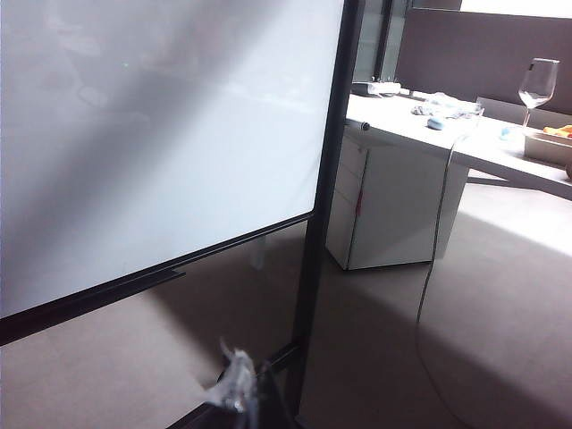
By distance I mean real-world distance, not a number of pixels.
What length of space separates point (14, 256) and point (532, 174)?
904 millimetres

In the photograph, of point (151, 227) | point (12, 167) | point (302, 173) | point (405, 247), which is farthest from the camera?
point (405, 247)

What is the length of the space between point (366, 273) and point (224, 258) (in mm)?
671

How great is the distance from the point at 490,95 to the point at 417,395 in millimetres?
1087

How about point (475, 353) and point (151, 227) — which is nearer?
point (151, 227)

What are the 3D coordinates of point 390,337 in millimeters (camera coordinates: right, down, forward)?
(350, 442, 1474)

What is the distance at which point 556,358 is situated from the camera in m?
1.450

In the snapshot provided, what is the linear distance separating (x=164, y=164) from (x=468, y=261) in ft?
6.179

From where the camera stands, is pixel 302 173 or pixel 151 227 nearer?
pixel 151 227

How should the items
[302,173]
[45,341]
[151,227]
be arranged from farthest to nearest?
[45,341], [302,173], [151,227]

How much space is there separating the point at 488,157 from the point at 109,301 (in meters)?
0.847

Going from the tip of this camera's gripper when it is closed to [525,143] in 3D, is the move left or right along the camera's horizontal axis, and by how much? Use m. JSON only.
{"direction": "right", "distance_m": 0.573}

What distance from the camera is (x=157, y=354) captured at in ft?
4.453

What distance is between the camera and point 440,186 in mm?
1715

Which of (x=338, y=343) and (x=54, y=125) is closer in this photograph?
(x=54, y=125)

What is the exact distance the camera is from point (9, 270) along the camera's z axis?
411 mm

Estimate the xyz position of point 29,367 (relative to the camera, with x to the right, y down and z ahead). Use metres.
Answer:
(-0.817, 0.471, 1.255)

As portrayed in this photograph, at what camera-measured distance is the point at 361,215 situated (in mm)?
1667

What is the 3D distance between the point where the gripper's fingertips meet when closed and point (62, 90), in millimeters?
394

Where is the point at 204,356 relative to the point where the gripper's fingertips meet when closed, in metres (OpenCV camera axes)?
(-0.291, 0.435, 1.274)

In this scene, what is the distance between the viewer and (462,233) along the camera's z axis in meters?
2.330

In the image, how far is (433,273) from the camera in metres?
1.903

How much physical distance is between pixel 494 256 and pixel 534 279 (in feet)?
0.732

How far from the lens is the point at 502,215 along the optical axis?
8.641 ft

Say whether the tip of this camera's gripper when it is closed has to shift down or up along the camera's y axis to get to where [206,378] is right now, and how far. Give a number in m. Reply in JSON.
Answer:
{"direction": "down", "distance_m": 0.476}

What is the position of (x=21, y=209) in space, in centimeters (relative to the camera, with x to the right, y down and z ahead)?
(-26.6, -0.6, 39.9)

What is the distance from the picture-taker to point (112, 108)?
0.430 m
